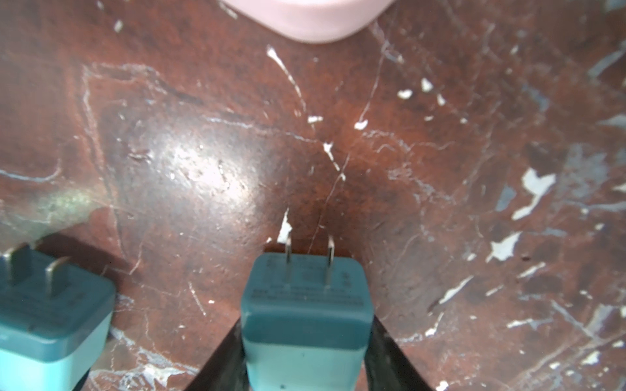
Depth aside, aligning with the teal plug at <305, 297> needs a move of 0.1 centimeters right and 3.2 centimeters up.
